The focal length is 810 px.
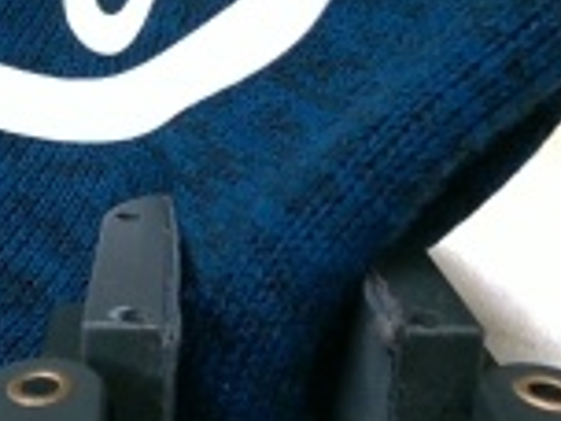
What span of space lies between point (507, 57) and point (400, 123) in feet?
0.037

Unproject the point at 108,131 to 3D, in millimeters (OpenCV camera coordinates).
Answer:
(-23, -11, 106)

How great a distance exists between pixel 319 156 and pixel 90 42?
0.159 ft

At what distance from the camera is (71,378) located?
6.5 centimetres

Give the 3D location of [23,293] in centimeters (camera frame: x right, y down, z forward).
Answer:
(-3.5, 1.1, 10.5)

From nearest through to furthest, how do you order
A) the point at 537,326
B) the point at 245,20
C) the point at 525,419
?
the point at 525,419 < the point at 245,20 < the point at 537,326

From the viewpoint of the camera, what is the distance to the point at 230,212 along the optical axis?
87mm

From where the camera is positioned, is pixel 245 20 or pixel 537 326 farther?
pixel 537 326

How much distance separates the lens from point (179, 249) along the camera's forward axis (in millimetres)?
84

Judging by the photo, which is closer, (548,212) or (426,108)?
(426,108)

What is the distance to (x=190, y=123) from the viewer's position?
97mm

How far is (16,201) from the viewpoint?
110 mm

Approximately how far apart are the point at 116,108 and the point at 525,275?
97 millimetres

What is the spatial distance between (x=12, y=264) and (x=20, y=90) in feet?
0.096

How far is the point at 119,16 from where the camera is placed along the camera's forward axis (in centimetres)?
11.1

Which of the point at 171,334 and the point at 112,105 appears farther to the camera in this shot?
the point at 112,105

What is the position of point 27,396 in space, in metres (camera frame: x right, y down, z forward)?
(-0.020, 0.015, 0.063)

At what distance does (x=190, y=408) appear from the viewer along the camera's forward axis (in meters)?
0.083

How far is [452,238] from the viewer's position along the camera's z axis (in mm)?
175

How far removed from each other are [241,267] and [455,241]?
0.101 m

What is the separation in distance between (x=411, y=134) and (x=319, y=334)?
0.022 meters

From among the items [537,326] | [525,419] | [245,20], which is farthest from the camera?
[537,326]

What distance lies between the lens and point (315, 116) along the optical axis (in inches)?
3.46
